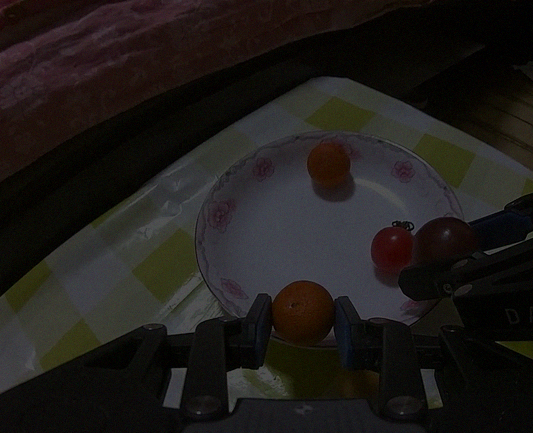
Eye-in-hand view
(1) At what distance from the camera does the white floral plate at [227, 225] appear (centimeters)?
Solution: 25.8 cm.
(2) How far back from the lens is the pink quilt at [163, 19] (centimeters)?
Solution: 27.5 cm.
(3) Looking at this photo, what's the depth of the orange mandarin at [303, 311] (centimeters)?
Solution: 13.8 cm.
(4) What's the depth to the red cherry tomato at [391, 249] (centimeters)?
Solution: 20.7 cm.
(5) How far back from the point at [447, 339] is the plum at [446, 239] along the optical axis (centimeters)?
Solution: 6.8 cm.
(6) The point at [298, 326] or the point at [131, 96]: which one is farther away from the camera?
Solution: The point at [131, 96].
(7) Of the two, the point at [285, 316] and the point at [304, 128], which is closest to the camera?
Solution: The point at [285, 316].
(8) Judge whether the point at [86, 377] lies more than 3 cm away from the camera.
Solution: Yep.
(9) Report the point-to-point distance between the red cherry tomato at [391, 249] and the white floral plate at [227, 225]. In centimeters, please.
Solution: 12.1 cm.
